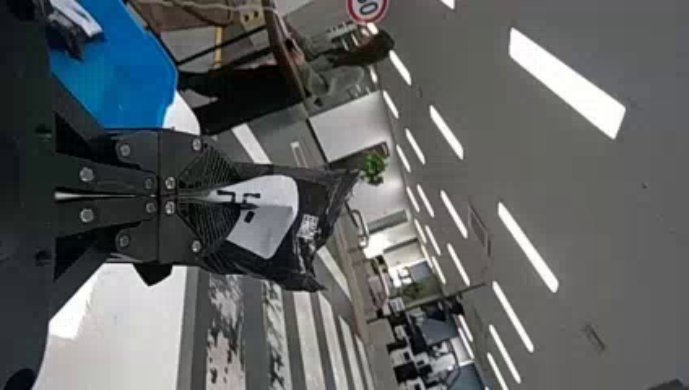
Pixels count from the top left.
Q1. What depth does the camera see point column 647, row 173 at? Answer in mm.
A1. 2153 mm.

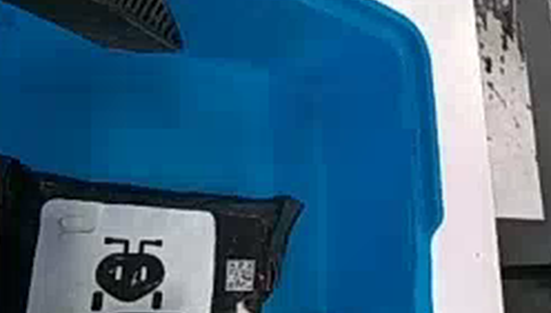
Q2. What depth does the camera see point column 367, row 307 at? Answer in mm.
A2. 266 mm.

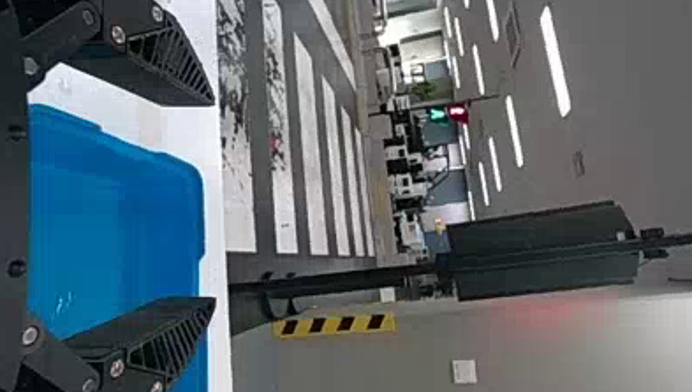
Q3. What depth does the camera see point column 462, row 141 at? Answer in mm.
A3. 7385 mm.

